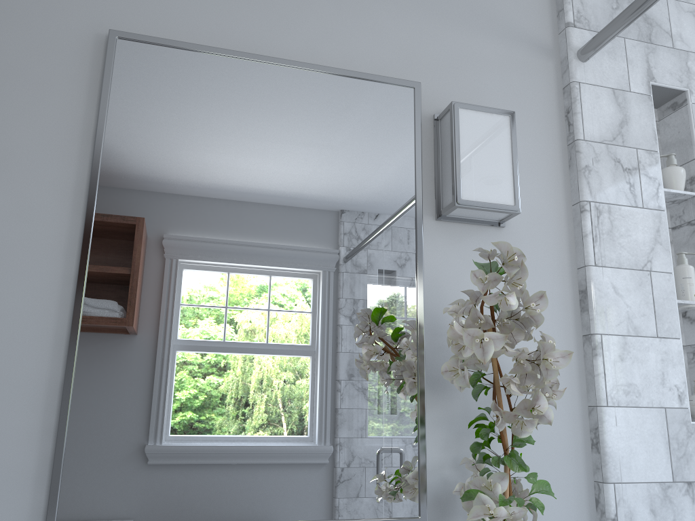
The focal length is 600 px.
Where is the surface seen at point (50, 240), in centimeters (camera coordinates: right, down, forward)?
(-57, -4, 115)

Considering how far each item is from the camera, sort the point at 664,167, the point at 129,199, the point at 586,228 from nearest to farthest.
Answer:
the point at 129,199 < the point at 586,228 < the point at 664,167

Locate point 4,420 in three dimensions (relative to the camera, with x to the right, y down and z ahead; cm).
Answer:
(-60, 28, 106)

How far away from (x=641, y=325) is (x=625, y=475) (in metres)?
1.07

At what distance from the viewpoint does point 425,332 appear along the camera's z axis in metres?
1.31

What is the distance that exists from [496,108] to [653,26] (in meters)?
4.53

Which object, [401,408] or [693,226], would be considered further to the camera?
[693,226]

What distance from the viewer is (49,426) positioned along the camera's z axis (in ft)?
3.52

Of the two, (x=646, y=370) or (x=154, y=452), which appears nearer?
(x=154, y=452)

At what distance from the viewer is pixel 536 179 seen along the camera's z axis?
1488 millimetres

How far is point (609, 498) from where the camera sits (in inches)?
51.0

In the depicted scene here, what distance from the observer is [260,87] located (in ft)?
4.30

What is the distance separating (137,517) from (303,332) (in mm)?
444

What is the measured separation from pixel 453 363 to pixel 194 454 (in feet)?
1.64

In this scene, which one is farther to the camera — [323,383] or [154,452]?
[323,383]

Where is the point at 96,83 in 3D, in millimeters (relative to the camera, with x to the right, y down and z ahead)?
(-519, -366, 1241)

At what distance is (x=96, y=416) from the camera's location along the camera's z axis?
1073 millimetres

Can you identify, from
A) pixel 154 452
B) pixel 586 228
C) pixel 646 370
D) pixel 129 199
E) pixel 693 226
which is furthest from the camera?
pixel 693 226

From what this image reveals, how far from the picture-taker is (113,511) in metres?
1.05

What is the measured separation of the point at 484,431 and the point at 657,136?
14.9 ft

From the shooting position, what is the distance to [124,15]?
1.29 metres

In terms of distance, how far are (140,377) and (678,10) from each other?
552 centimetres

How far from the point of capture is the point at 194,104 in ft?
4.14
